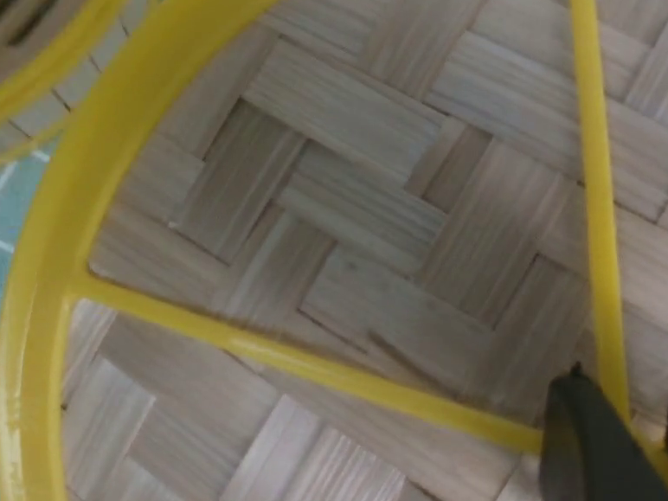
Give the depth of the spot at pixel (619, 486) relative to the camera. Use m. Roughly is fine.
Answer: That's 0.08 m.
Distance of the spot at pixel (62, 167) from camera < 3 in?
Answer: No
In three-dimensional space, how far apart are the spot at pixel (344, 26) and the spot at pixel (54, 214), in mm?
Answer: It comes to 66 mm.
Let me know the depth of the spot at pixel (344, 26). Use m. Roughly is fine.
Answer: That's 0.15 m.
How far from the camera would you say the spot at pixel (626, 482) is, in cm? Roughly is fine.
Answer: The spot at pixel (626, 482) sits about 8 cm away.
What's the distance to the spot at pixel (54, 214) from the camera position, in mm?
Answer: About 151 mm from the camera.
